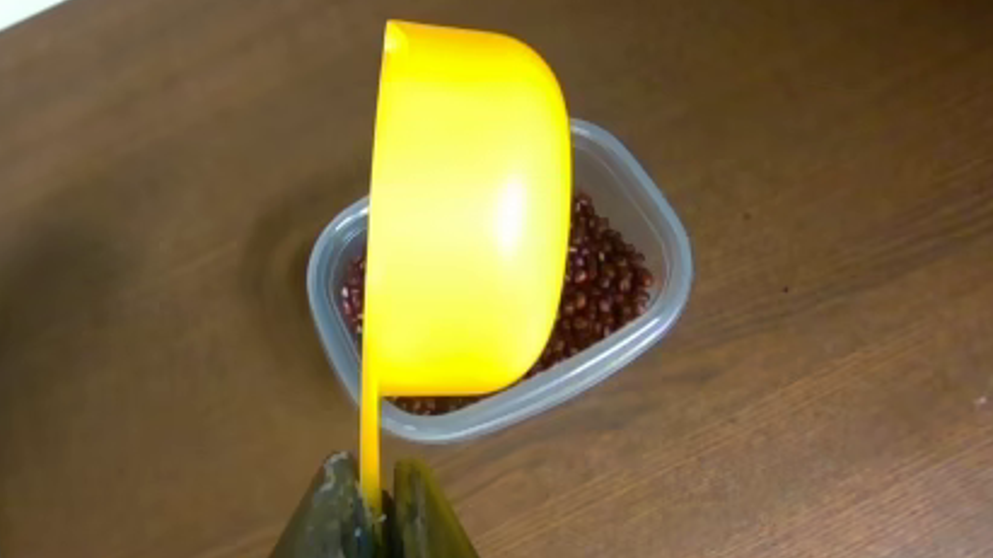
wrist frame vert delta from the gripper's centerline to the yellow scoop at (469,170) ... 3.4 cm up
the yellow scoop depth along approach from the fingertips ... 2.0 cm
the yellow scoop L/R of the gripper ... right
